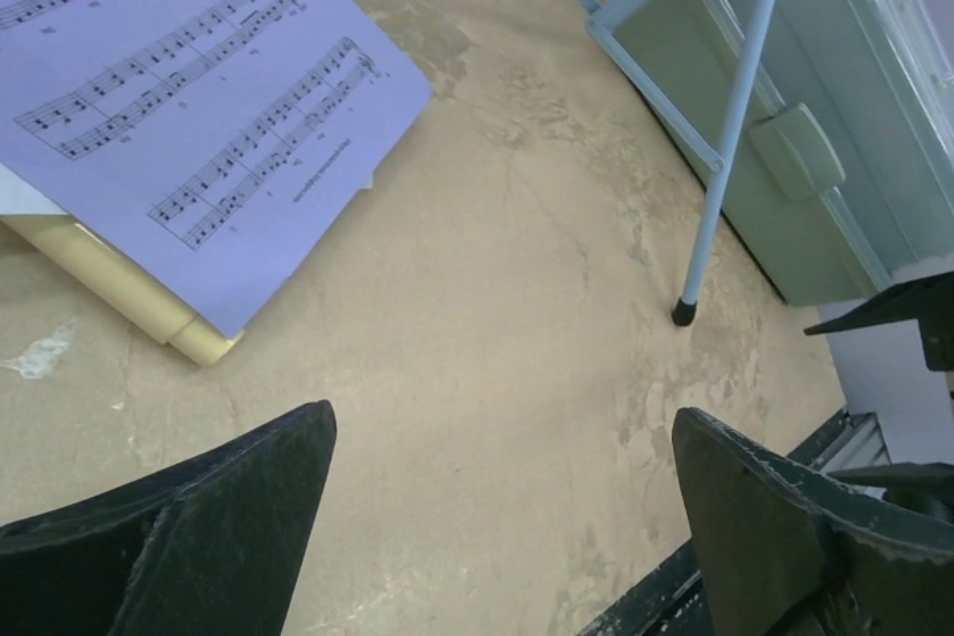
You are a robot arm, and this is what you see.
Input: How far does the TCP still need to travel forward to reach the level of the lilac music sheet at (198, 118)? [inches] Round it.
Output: 7 inches
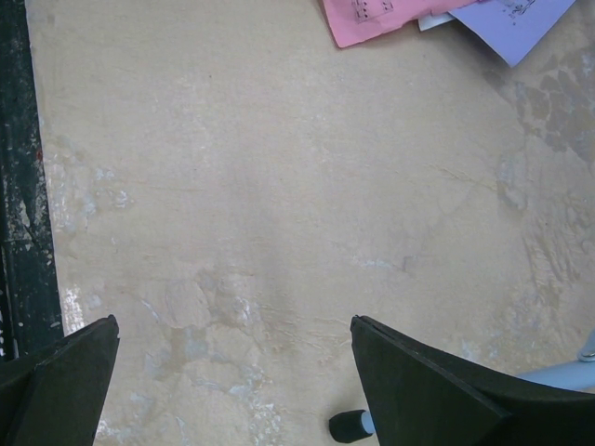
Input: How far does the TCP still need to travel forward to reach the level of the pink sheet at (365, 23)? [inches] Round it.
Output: 10 inches
